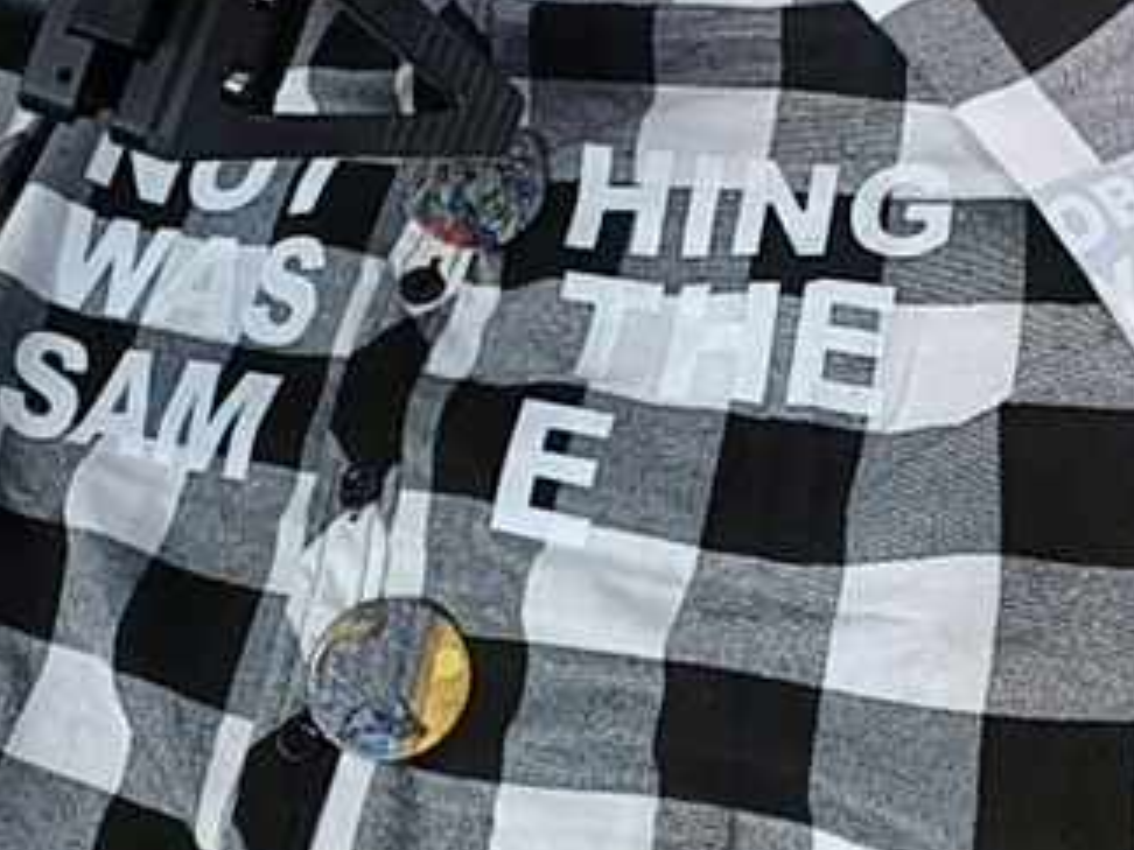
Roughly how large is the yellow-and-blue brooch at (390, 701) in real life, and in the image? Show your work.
True span ≈ 4.3 cm
Edge pixels: (390, 599), (390, 760)
Span in the image = 760 - 599 = 161 px
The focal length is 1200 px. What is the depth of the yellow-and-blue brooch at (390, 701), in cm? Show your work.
Distance = focal length * true span / span in the image = 1200 * 4.3 / 161 = 32.0 cm
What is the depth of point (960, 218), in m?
0.290
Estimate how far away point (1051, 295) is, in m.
0.266
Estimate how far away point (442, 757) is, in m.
0.290
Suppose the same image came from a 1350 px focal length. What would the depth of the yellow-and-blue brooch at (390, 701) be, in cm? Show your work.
Distance = focal length * true span / span in the image = 1350 * 4.3 / 161 = 36.1 cm
